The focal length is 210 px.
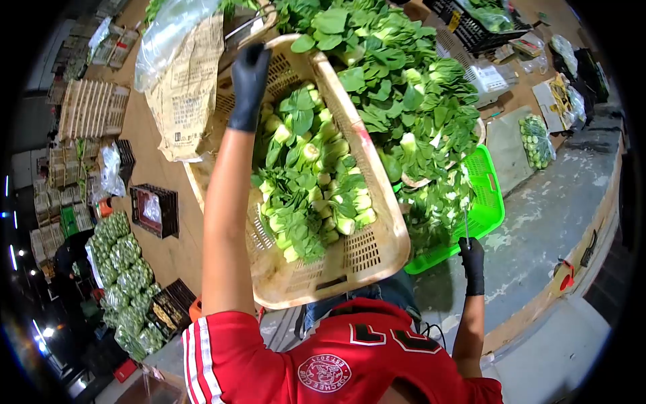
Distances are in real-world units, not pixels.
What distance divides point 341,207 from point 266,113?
44.9 cm

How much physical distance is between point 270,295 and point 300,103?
2.092 ft

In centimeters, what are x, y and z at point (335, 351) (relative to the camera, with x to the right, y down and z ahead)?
(1.8, 17.7, 19.8)

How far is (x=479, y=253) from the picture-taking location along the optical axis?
1.271ft

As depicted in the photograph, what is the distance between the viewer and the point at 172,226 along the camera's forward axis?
5.023 ft

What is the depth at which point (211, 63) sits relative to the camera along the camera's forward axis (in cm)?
39.1

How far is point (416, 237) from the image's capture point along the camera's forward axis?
1.040 m

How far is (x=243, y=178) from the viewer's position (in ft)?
1.003

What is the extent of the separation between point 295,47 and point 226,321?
52.8 centimetres

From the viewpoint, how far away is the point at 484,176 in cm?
92.1

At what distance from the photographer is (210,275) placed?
233 millimetres

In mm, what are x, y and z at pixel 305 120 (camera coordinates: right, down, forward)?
(-50, -276, 662)

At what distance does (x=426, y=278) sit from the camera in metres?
0.975

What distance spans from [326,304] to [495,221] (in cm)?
109.5

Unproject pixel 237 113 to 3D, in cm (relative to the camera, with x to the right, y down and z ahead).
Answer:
(-13.1, -13.9, 28.6)

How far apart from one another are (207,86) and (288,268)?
659mm

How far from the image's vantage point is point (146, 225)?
61.42 inches
